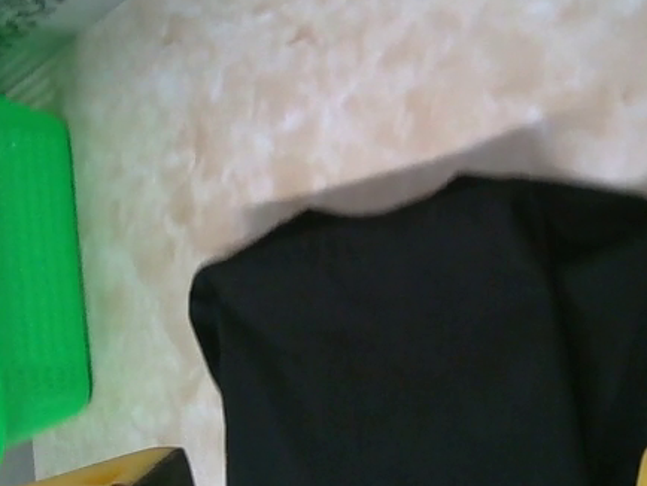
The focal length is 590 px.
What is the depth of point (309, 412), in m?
0.37
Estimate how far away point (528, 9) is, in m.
0.29
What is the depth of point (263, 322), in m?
0.39
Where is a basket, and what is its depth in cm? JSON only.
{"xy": [12, 354], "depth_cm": 50.6}
